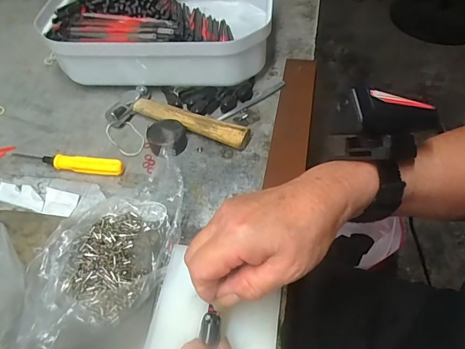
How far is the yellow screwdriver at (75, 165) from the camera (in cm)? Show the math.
Opposite edges: (13, 156), (123, 165)
Real size across the line of sight ≈ 11.2 cm
Apparent size = √((123 − 13)² + (165 − 156)²) = 110 px
Focal length ≈ 380 px
Depth = focal length × real size ÷ apparent size = 380 × 11.2 ÷ 110 = 38.7 cm
